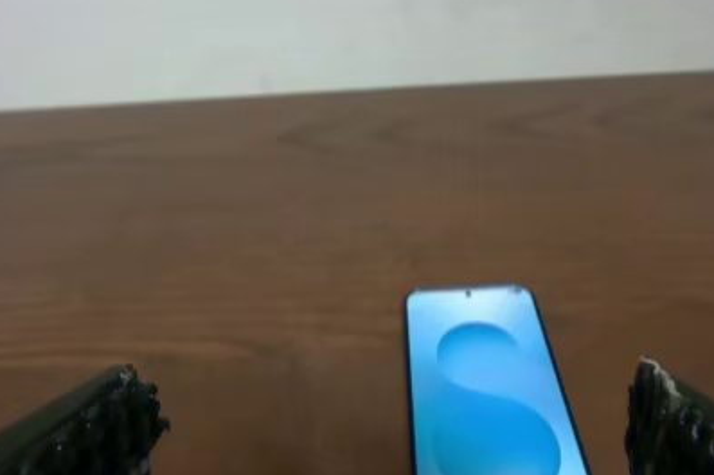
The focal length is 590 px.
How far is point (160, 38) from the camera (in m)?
0.556
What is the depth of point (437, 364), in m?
0.294
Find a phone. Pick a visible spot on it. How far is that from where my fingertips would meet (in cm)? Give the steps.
Where the fingertips would meet: at (390, 405), depth ≈ 9.5 cm
Phone: at (497, 450), depth ≈ 25.1 cm
Forward = object depth − fingertip depth = 25.1 − 9.5 = 15.6 cm
Right of the fingertips ≈ 4.4 cm
Down from the fingertips ≈ 7.5 cm
Total distance = √(forward² + right² + down²) = √(15.6² + 4.4² + 7.5²) = 17.9 cm
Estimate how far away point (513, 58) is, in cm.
60.5
